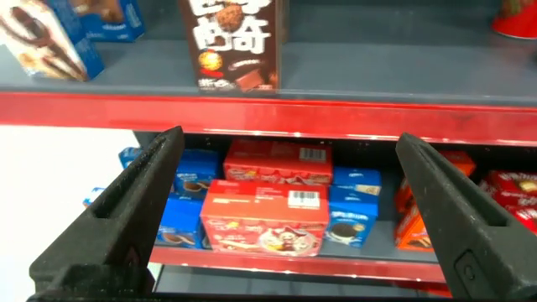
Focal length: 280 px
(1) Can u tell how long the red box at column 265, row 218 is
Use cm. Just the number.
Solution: 22.7
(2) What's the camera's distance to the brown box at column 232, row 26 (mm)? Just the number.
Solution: 252
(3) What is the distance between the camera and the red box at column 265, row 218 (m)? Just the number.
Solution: 0.493
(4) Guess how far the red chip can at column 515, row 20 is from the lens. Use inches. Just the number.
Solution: 15.0
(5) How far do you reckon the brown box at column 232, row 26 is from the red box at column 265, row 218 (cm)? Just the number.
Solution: 33.6
